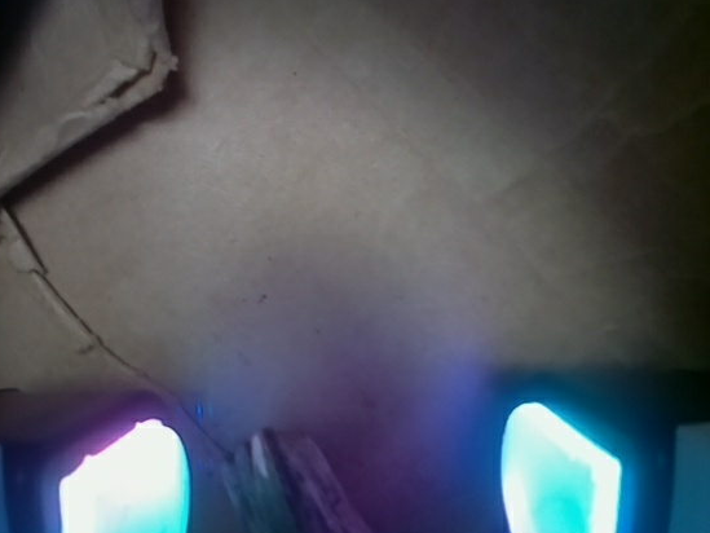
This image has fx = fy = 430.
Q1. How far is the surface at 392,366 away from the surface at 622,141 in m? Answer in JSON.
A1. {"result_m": 0.048}

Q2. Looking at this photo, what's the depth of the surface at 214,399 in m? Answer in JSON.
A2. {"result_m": 0.065}

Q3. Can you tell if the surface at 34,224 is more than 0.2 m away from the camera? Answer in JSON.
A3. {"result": false}

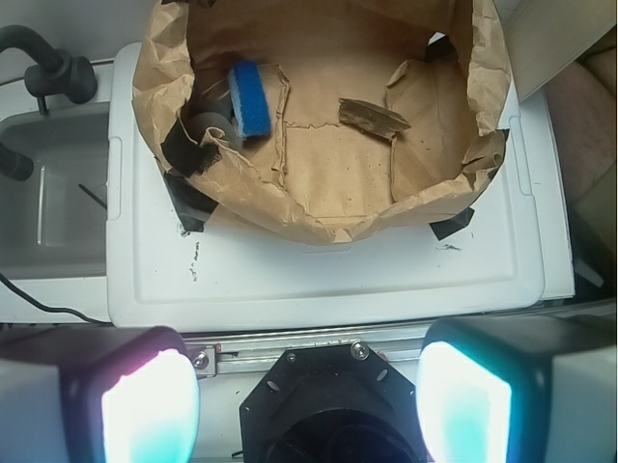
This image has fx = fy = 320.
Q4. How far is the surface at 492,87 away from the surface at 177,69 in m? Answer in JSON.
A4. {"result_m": 0.194}

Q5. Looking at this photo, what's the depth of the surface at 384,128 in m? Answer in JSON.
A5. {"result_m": 0.277}

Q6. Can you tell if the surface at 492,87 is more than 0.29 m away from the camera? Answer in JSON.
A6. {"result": false}

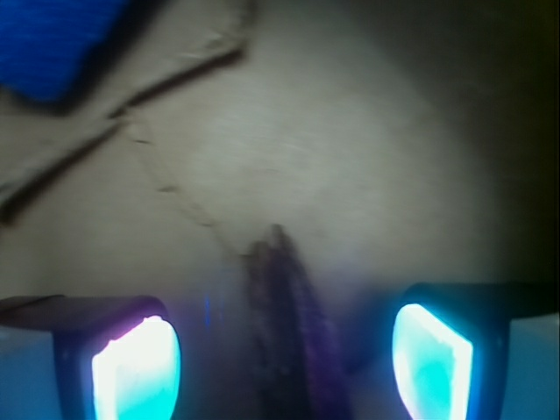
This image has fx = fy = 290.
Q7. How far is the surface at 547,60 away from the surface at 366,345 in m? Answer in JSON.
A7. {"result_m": 0.100}

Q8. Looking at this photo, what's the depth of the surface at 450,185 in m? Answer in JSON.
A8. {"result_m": 0.078}

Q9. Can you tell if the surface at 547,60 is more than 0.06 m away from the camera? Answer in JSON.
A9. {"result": true}

